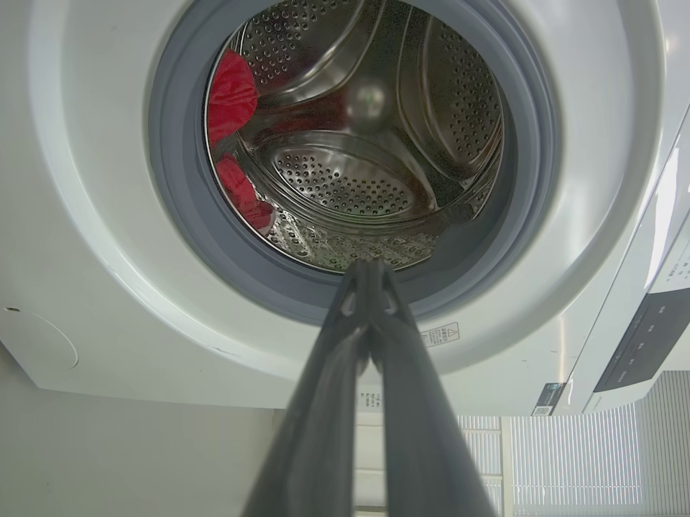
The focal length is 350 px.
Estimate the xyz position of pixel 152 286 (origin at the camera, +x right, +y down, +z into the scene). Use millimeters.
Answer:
(-206, 30, 395)

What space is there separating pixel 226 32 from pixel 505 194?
25.3cm

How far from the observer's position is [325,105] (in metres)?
0.648

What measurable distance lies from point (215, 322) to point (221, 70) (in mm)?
300

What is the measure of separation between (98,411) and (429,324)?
2.108 feet

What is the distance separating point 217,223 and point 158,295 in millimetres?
105

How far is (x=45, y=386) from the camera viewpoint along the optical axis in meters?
0.514

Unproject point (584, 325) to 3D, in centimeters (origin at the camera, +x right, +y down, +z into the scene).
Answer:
(24.8, 7.0, 34.6)

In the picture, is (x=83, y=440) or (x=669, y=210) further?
(x=83, y=440)

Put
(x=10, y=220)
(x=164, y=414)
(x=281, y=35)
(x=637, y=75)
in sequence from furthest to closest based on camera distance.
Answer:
(x=164, y=414) > (x=281, y=35) > (x=10, y=220) > (x=637, y=75)

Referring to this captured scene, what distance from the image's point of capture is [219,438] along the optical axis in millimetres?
1105

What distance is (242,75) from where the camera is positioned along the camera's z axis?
439 millimetres

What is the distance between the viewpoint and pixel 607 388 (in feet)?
1.319

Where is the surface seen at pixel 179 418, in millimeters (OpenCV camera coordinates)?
(-411, 400, 916)

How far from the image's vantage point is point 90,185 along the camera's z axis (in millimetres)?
337

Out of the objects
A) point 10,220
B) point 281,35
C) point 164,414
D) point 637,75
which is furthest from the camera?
point 164,414

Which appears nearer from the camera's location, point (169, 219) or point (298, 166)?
point (169, 219)

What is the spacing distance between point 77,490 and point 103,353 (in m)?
0.362

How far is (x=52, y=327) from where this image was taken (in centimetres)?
43.2

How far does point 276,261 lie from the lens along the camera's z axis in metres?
0.430

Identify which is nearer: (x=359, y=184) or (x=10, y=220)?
(x=10, y=220)

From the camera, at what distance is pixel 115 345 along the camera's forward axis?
435 millimetres

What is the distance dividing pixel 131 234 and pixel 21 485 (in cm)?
45.7
